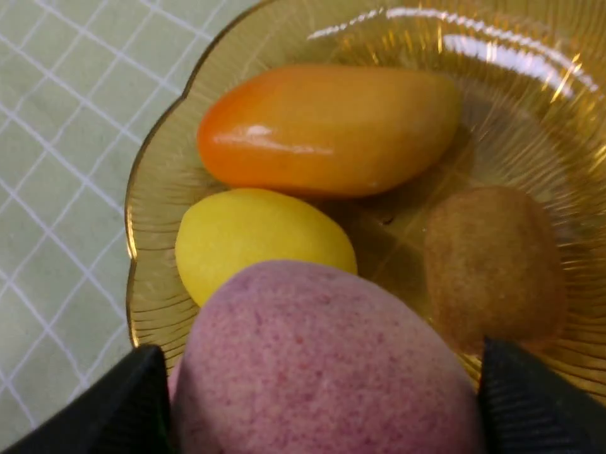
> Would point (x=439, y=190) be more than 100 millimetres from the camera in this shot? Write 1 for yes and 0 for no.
1
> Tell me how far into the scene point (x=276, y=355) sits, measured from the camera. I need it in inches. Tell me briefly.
The estimated depth of point (x=276, y=355) from the camera is 3.8 inches.
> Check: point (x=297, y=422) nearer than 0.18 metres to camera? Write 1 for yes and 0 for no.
1
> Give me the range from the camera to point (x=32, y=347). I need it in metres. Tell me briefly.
Point (x=32, y=347) sits 0.299 metres from the camera.
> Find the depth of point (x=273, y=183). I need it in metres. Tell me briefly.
Point (x=273, y=183) sits 0.228 metres from the camera.
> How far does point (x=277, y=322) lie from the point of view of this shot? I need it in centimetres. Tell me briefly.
Point (x=277, y=322) has a depth from the camera of 10.2 centimetres.
